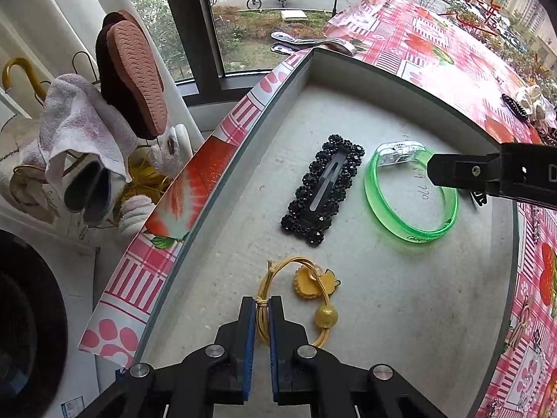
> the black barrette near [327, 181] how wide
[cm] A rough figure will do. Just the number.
3
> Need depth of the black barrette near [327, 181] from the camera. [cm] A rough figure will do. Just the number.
15
